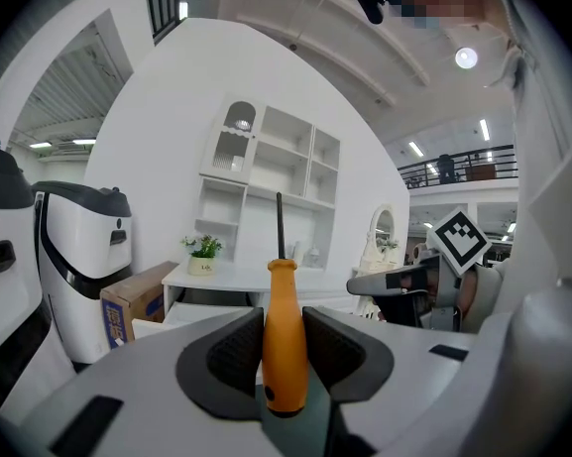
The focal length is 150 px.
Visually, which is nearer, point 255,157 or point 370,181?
point 255,157

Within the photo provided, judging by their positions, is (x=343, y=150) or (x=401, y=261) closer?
(x=343, y=150)

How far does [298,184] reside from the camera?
3.680 feet

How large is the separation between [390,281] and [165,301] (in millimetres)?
675

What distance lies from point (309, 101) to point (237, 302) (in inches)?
76.25

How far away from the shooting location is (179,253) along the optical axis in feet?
2.974

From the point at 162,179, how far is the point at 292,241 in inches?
44.00

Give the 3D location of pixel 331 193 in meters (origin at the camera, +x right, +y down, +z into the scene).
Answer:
(0.372, -0.286, 1.183)

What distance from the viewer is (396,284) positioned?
0.157m

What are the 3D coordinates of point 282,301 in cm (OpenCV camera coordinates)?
(-0.3, 5.4, 10.2)

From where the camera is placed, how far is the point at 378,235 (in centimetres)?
173.3

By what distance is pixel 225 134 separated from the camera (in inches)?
32.04

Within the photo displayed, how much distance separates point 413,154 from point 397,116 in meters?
1.449

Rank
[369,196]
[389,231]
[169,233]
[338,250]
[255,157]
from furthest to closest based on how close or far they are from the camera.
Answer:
1. [389,231]
2. [369,196]
3. [338,250]
4. [255,157]
5. [169,233]

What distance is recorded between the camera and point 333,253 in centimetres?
143.4

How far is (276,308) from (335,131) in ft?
6.008

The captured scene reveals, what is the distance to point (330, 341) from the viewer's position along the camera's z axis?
0.240 ft

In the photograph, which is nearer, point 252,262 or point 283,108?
point 252,262

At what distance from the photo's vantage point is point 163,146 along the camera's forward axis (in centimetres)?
84.3

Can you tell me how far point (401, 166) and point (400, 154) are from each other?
0.444m

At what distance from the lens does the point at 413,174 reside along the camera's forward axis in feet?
12.868

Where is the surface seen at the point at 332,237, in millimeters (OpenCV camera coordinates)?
(363, 68, 1134)

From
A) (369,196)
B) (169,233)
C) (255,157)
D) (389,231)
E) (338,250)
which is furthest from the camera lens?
(389,231)
